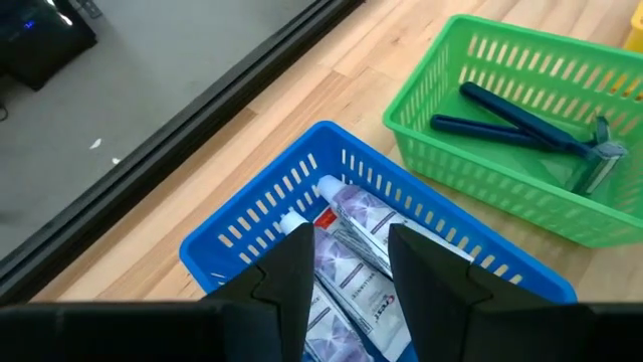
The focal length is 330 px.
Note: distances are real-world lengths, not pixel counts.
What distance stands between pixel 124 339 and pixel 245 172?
8.84 inches

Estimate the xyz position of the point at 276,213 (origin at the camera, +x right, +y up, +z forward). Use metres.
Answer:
(-0.029, -0.018, 0.202)

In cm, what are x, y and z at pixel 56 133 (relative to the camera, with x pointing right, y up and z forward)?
(-129.1, 24.5, 155.3)

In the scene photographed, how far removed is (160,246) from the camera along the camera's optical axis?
23.4 cm

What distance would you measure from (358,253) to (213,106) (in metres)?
0.175

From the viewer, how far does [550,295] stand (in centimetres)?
13.8

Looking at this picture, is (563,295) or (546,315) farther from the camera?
(563,295)

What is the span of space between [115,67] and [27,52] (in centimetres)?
43.2

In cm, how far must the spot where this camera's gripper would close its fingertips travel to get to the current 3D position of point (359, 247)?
8.5

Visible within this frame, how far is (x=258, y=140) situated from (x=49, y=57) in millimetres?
2170

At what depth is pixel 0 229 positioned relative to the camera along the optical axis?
1.312 meters

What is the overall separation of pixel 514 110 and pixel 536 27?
0.125 metres

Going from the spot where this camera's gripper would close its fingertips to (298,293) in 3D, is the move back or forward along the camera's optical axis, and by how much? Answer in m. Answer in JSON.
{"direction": "back", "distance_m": 0.031}

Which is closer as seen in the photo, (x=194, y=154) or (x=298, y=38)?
(x=194, y=154)

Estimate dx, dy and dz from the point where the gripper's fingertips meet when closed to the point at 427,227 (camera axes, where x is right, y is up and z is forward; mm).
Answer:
(46, -5, 68)

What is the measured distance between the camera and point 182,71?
166.1cm

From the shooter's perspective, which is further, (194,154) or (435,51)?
(194,154)

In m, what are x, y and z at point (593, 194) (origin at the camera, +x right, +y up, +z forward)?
(0.170, -0.007, 0.204)

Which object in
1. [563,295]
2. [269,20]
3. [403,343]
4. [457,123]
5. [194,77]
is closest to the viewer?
[563,295]

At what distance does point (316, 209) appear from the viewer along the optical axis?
8.78 inches

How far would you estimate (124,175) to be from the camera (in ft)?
0.828

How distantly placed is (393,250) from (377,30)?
27.9 cm

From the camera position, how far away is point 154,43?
5.961 feet

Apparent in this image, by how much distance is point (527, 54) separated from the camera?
217mm

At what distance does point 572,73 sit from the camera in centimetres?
21.0

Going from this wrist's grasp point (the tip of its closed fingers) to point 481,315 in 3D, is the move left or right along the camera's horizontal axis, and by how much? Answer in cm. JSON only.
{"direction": "right", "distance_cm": 1.7}

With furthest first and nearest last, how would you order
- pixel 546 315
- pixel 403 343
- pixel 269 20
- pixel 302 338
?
1. pixel 269 20
2. pixel 403 343
3. pixel 302 338
4. pixel 546 315
